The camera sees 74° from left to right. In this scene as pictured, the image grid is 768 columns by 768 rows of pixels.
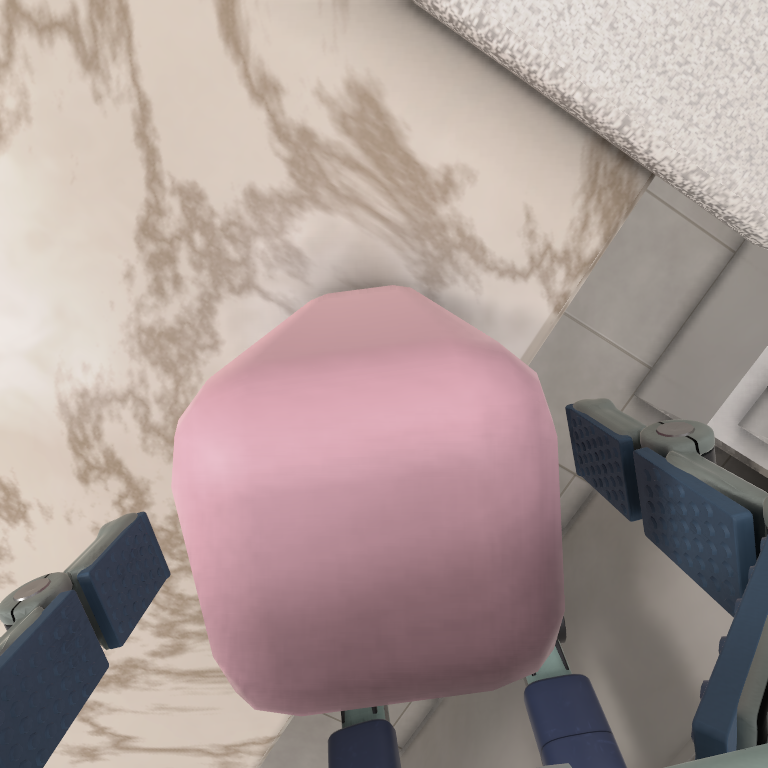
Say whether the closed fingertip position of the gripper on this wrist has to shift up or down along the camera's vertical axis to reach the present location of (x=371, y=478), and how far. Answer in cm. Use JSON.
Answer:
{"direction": "up", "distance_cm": 2.2}

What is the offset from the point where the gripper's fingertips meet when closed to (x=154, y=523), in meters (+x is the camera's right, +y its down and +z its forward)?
(-0.123, 0.044, 0.123)

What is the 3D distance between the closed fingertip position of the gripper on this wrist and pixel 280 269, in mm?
139

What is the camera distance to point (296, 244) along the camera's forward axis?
256 millimetres

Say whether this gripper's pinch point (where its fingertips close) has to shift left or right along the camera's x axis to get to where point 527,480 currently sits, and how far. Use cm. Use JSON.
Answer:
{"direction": "right", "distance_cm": 2.8}

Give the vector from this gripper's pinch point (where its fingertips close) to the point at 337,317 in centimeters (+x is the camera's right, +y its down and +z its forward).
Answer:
(-0.5, -5.2, -3.3)

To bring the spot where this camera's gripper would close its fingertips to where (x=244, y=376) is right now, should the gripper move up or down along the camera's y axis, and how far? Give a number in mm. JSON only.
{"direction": "up", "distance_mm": 36}

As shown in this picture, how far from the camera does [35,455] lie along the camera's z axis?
0.910 ft

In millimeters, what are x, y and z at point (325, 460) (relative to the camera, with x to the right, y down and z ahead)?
(-8, 11, 72)

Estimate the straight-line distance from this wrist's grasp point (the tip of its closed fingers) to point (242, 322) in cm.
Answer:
13.6

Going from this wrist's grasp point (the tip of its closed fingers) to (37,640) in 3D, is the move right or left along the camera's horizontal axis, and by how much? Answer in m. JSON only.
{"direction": "left", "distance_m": 0.069}

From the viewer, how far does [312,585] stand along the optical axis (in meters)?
0.08

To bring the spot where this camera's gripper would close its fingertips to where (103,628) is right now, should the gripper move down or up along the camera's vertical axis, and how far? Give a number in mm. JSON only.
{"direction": "down", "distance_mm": 30}

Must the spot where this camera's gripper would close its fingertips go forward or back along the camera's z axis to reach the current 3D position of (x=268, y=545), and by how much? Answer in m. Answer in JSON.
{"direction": "back", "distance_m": 0.093}

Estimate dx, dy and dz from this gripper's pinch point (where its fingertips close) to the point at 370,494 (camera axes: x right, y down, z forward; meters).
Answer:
(0.005, -0.019, -0.094)

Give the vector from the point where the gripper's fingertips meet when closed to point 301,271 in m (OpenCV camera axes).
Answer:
(-0.035, -0.092, 0.093)

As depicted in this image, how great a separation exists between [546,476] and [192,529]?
2.18 inches

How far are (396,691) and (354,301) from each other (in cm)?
12.4

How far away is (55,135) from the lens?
0.24 meters

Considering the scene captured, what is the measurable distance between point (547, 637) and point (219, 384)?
0.07 metres
